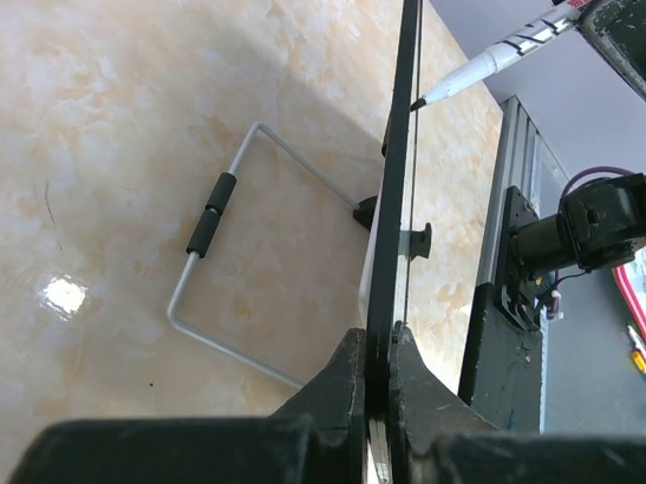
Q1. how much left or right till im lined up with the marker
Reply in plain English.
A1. In the left-right direction, the marker is displaced from the claw by 0.066 meters right.

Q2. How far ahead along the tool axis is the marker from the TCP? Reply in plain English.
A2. The forward distance from the fingertips along the approach axis to the marker is 0.101 meters.

